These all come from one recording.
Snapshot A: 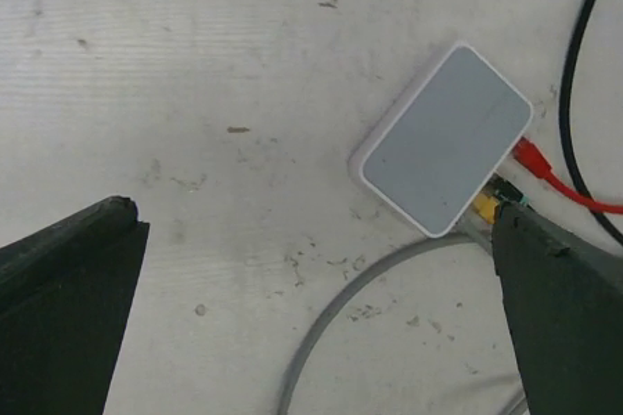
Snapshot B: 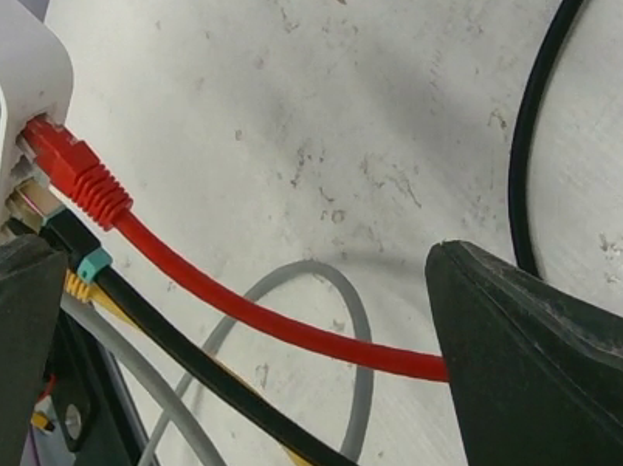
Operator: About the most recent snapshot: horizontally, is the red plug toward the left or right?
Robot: Left.
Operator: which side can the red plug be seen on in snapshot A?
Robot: Right.
